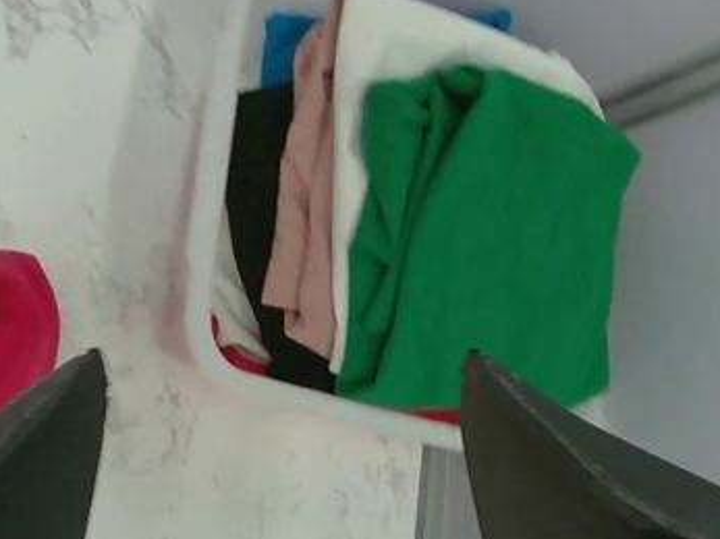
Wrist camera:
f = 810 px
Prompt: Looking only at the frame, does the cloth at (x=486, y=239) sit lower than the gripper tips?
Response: no

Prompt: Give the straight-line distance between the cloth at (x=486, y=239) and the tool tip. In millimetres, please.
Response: 363 millimetres

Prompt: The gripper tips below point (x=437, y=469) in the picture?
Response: no

